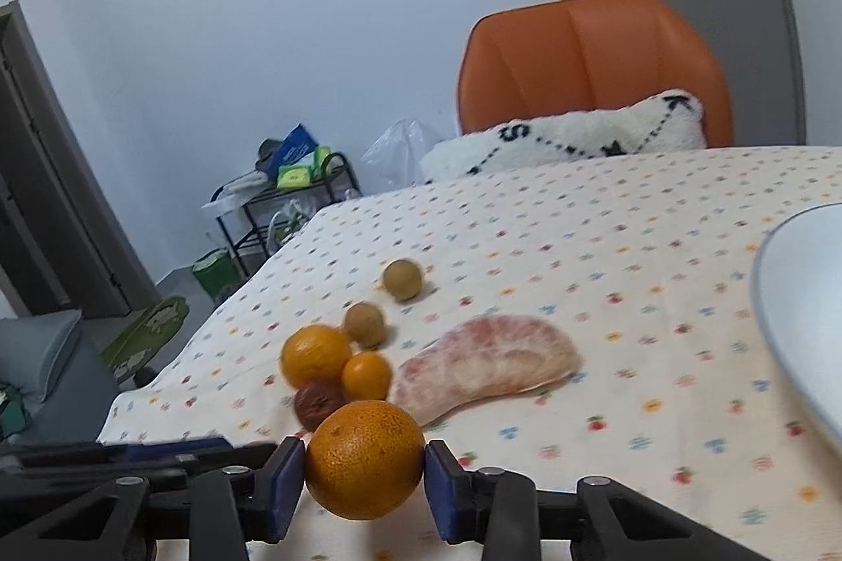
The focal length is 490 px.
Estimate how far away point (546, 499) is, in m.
0.092
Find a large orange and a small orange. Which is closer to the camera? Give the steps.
Large orange: pixel (365, 453), depth ≈ 12.6 cm
Small orange: pixel (365, 376), depth ≈ 23.8 cm
Compare the depths: 12.6 < 23.8
Closer to the camera: large orange
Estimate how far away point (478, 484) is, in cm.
10.0
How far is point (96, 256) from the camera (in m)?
2.629
